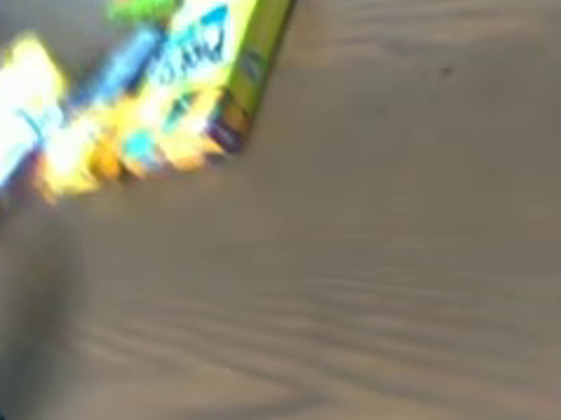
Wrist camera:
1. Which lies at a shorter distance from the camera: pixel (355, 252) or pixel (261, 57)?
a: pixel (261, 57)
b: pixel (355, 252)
b
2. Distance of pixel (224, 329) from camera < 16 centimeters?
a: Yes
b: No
b
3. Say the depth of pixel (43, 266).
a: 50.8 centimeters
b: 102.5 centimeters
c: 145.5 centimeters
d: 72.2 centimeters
a
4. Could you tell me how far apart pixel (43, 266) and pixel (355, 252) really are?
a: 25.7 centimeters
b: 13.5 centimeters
a
